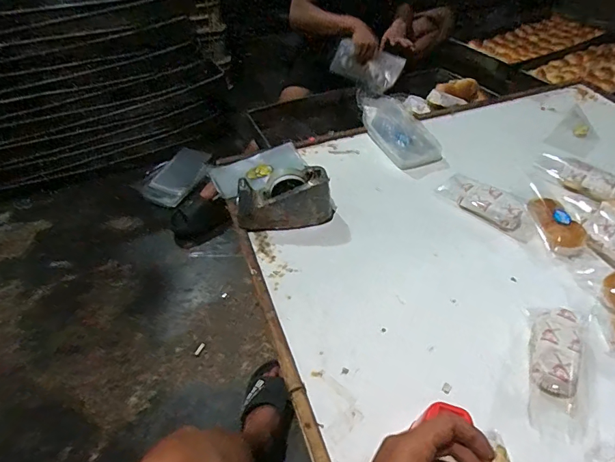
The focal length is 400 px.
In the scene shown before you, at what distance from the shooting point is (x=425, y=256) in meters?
0.81

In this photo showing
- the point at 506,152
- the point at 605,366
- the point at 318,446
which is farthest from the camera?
the point at 506,152

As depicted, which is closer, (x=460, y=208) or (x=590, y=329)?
(x=590, y=329)

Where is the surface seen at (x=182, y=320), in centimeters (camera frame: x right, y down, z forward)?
(-32.3, 22.9, 102.3)

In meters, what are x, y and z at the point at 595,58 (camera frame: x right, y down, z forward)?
(1.268, -0.760, 1.750)

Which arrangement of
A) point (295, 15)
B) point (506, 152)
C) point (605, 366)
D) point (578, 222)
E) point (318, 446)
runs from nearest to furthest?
point (318, 446), point (605, 366), point (578, 222), point (506, 152), point (295, 15)

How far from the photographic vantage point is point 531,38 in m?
1.90

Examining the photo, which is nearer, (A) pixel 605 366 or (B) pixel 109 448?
(A) pixel 605 366

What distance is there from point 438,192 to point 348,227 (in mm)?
244

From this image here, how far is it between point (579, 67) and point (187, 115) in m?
1.64

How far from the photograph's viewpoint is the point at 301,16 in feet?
4.47

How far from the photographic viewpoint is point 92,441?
0.85 meters

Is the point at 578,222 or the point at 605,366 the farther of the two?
the point at 578,222

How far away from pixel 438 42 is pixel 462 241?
3.596 feet

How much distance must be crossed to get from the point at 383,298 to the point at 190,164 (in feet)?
3.36

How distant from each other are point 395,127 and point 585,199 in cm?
46.0

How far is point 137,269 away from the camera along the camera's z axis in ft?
3.88

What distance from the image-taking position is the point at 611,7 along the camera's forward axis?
6.569ft

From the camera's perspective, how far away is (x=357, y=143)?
3.586 ft

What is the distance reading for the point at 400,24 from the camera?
131.5 cm

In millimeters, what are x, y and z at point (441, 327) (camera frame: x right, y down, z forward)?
(234, 167, 693)

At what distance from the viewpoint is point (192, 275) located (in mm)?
1124

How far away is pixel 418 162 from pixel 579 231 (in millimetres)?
375
